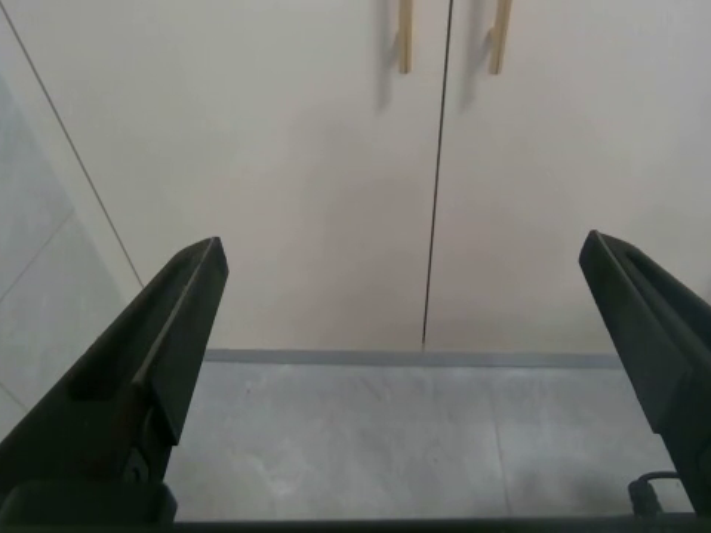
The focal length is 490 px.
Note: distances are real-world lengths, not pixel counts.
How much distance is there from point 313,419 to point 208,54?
0.516 meters

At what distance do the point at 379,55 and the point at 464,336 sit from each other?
1.270 ft

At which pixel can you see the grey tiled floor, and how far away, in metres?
[387,443], 0.693 metres

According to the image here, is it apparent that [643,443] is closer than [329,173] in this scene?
No

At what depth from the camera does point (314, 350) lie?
26.46 inches

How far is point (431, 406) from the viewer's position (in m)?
0.726

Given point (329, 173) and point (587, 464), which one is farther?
point (587, 464)

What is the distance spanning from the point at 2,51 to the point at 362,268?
0.391 meters

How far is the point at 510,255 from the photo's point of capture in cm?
54.5

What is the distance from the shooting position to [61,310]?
0.536 m

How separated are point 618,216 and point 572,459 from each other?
36.4cm

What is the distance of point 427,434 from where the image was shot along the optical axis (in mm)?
698

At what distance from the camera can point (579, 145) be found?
1.471ft

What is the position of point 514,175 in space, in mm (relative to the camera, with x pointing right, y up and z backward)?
(158, 90, -473)

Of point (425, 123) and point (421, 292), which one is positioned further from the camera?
point (421, 292)

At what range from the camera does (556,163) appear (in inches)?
18.22

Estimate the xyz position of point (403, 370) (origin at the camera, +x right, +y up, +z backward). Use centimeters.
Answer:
(7.8, -16.6, -76.9)

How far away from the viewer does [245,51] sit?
1.320 feet
